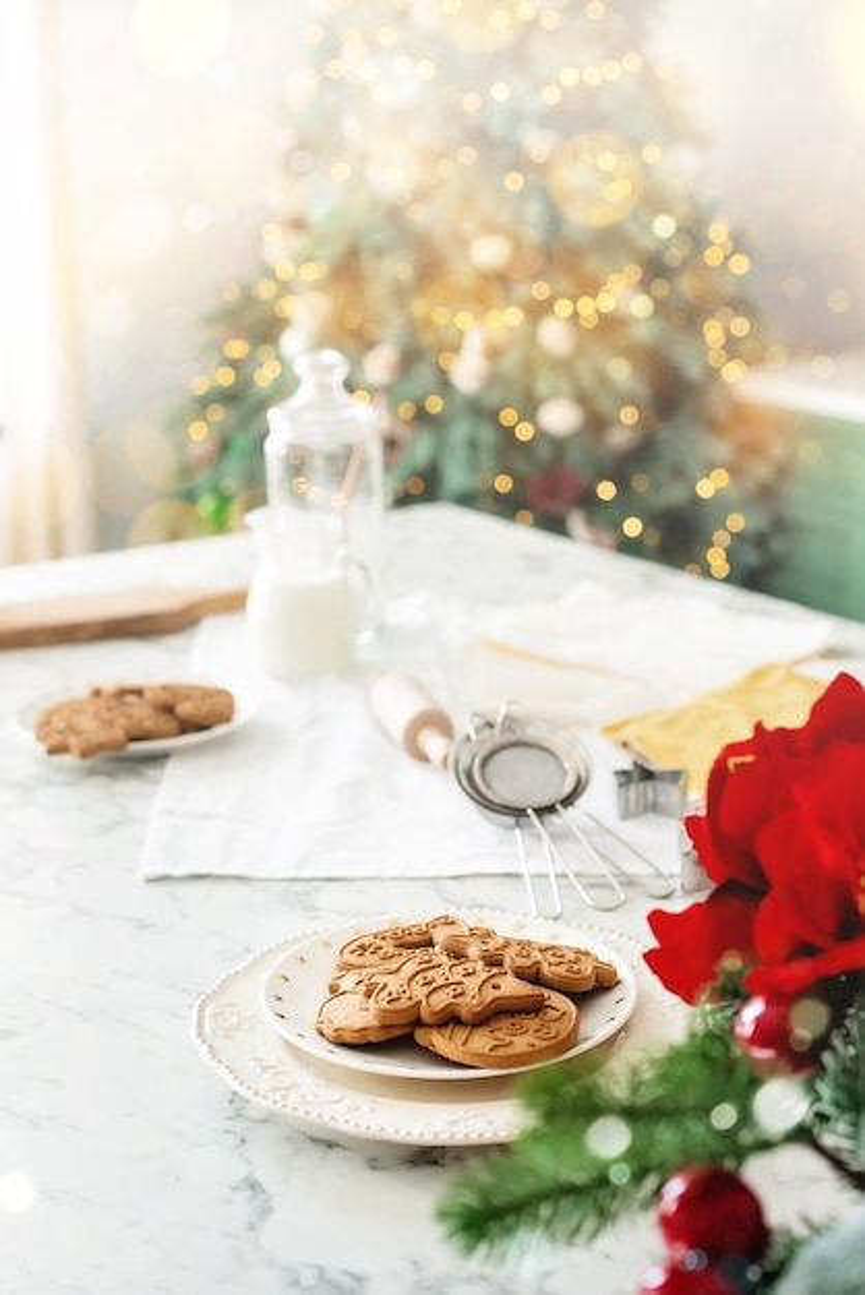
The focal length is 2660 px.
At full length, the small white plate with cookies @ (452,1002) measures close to 0.20 meters.
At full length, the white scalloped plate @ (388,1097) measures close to 0.25 meters.
